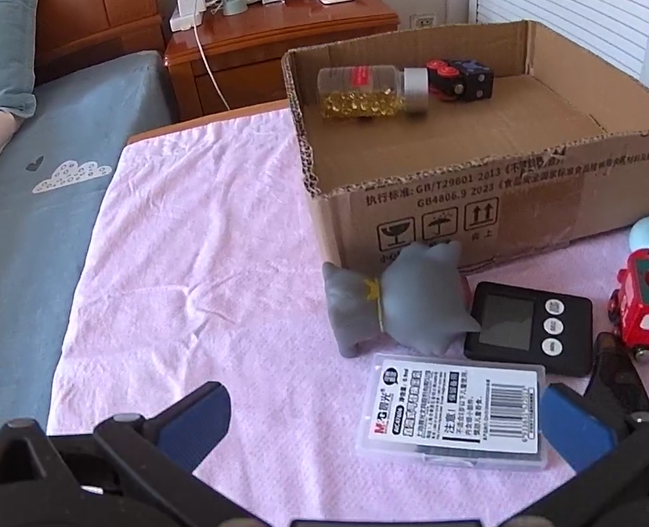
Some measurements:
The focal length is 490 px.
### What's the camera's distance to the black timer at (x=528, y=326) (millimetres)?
242 millimetres

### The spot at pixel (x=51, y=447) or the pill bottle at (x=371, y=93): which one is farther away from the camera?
the pill bottle at (x=371, y=93)

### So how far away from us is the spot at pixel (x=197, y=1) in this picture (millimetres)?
964 millimetres

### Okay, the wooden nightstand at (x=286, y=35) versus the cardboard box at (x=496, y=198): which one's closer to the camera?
the cardboard box

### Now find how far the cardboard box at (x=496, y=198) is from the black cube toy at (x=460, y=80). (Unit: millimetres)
203 millimetres

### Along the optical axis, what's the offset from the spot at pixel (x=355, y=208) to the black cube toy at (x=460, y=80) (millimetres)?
165 millimetres

